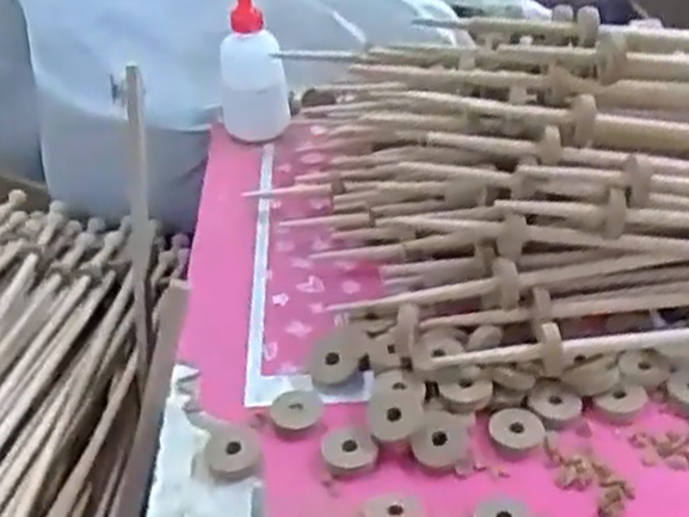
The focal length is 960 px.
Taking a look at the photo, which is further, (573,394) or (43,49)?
(43,49)

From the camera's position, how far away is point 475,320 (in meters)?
0.642

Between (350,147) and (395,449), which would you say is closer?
(395,449)

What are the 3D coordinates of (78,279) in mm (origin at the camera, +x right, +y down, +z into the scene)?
(-256, 21, 947)

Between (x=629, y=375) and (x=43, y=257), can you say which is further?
(x=43, y=257)

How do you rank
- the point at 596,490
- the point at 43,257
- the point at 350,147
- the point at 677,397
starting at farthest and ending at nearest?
the point at 43,257, the point at 350,147, the point at 677,397, the point at 596,490

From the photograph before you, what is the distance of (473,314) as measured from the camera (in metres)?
0.642

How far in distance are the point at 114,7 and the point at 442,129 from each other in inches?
17.40

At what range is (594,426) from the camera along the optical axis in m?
0.597

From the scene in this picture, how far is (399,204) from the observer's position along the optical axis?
2.407 ft

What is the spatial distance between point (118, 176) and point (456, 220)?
18.63 inches

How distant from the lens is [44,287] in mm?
946

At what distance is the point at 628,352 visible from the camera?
24.48 inches

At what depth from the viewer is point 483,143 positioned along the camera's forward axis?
66.7 centimetres

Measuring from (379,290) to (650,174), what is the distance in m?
0.211

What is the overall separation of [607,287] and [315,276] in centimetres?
22.1

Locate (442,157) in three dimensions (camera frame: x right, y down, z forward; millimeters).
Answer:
(72, -74, 700)

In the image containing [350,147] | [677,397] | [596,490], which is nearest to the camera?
[596,490]

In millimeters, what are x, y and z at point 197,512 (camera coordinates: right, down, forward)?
(-85, 148, 560)

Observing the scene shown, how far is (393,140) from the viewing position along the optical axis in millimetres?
755

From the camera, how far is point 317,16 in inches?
38.50

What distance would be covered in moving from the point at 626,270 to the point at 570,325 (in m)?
0.059

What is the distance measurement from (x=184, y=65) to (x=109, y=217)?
0.185 metres
